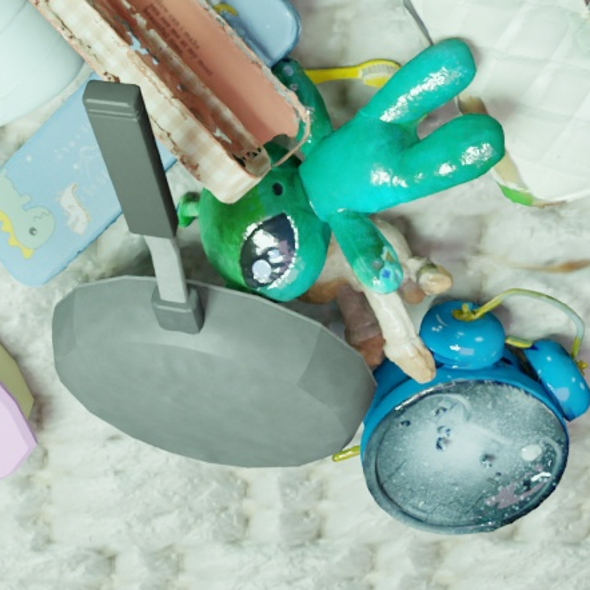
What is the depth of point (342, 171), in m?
0.57
